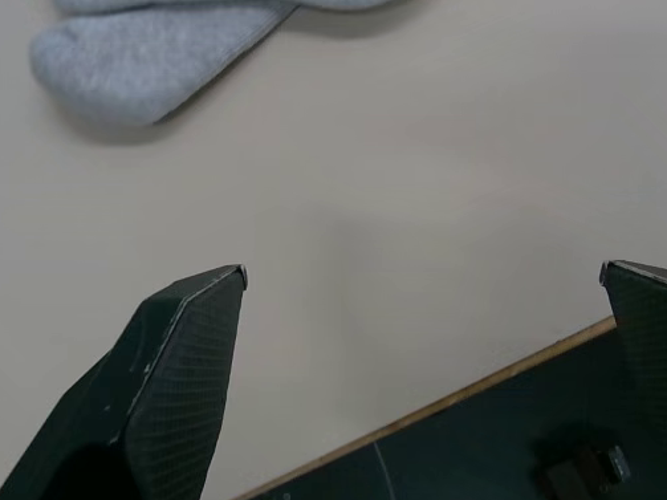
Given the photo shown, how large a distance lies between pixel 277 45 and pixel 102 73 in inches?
2.64

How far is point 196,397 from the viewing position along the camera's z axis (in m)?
0.08

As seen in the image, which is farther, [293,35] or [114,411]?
[293,35]

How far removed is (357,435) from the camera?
150 millimetres

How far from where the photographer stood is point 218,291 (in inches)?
3.43

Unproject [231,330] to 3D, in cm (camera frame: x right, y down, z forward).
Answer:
(-1.9, 1.5, 9.7)

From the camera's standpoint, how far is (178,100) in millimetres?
196

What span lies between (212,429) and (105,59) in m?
0.17

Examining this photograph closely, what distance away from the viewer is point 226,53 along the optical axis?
19.1cm

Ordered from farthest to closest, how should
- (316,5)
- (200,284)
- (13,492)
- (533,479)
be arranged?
1. (533,479)
2. (316,5)
3. (200,284)
4. (13,492)

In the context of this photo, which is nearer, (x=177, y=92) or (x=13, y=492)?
(x=13, y=492)

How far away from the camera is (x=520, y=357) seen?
0.14 meters

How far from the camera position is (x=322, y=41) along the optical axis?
187mm

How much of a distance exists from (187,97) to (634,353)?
0.560 ft

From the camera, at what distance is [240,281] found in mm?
101

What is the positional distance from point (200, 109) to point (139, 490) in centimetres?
16.5

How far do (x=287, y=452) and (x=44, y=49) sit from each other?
18.7cm

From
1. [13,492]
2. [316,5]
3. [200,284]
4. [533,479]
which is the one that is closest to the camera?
[13,492]

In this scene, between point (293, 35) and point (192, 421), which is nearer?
point (192, 421)

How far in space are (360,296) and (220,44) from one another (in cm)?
10.8

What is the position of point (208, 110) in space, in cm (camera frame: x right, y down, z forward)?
(-4.7, -5.3, 19.9)

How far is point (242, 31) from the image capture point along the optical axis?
0.19 meters

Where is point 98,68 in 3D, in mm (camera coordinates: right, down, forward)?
(-89, -69, 201)
